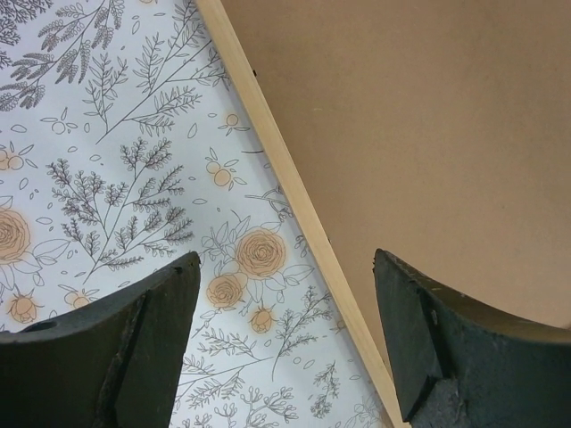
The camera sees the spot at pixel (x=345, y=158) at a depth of 27.0 cm.
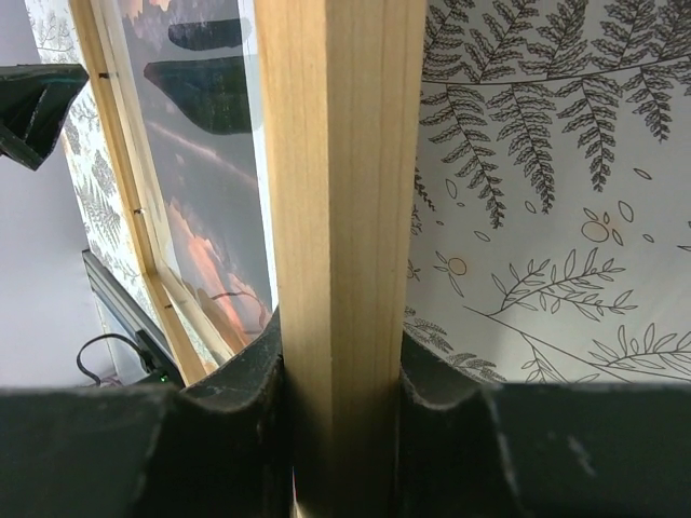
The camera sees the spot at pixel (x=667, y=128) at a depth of 11.4 cm.
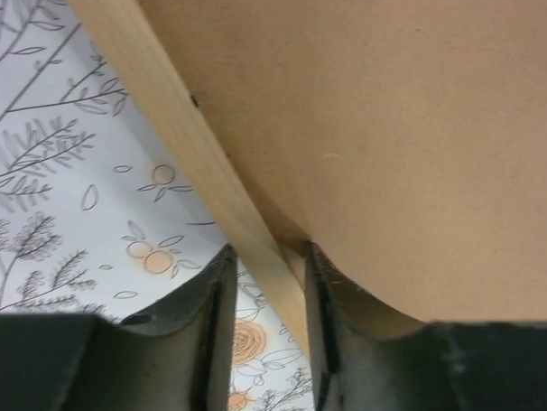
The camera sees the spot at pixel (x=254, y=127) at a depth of 12.2 cm.
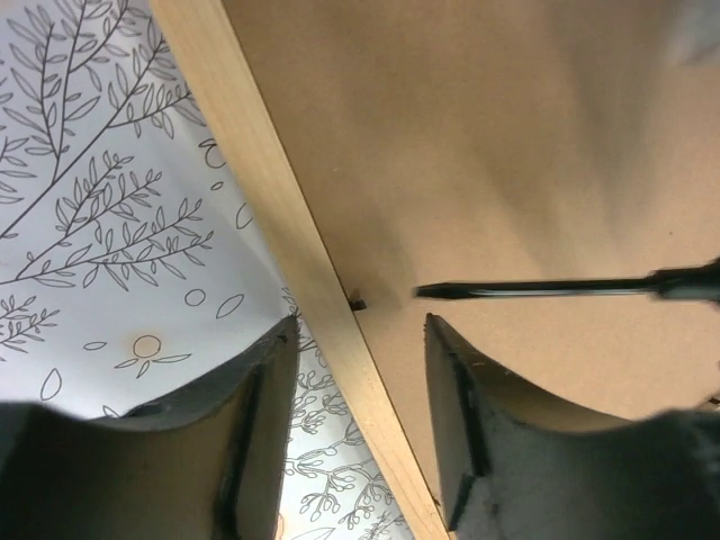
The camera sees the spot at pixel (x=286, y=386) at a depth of 12.3 cm.
